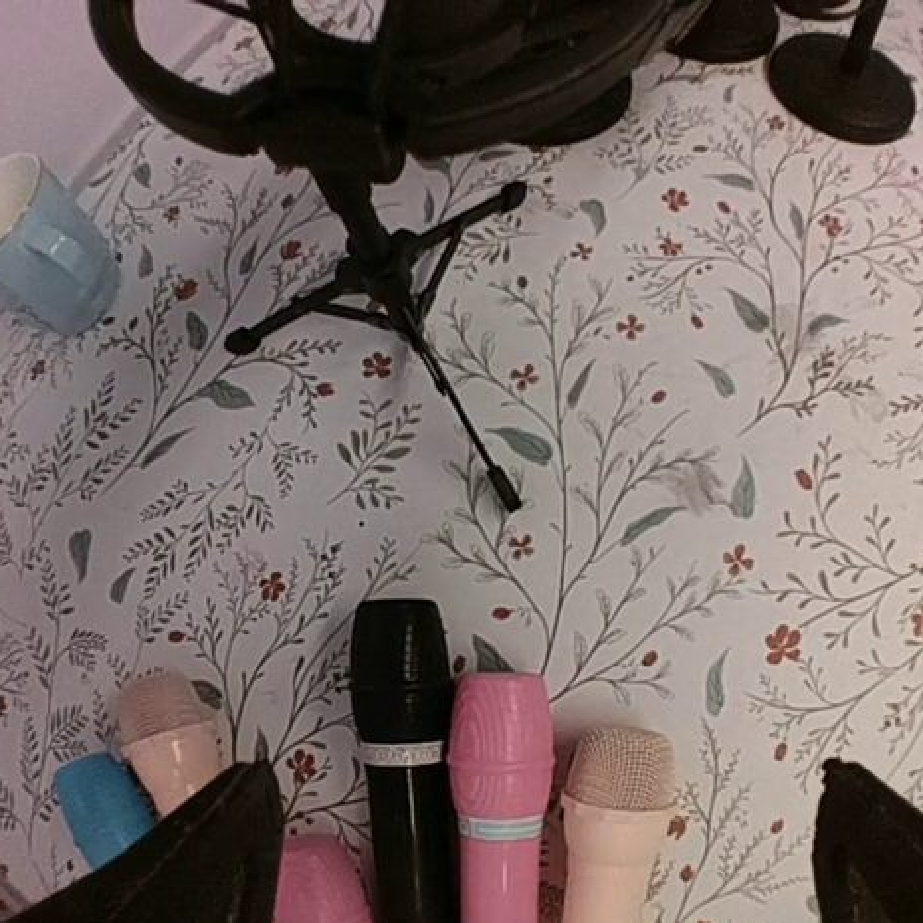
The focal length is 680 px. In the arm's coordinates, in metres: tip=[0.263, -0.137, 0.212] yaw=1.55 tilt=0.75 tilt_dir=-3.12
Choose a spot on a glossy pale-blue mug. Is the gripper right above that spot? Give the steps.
Glossy pale-blue mug: pixel (24, 238)
Spot straight below the gripper: (565, 716)
Gap right in the image: about -0.286 m
Gap up in the image: about 0.223 m
Image right, in the arm's axes = (cos(yaw), sin(yaw)) = (cos(1.55), sin(1.55)) = (0.021, 1.000)
Image up, in the arm's axes = (-sin(yaw), cos(yaw)) = (-1.000, 0.021)
Move = gap right * image right + gap up * image up = -0.286 * (0.021, 1.000) + 0.223 * (-1.000, 0.021) = (-0.229, -0.281) m
Goal = tip + move = (0.263, -0.137) + (-0.229, -0.281) = (0.034, -0.418) m
Distance to move = sqrt((-0.229)^2 + (-0.281)^2) = 0.362 m
Lined up (within 0.02 m)? 0.362 >= 0.02, so no
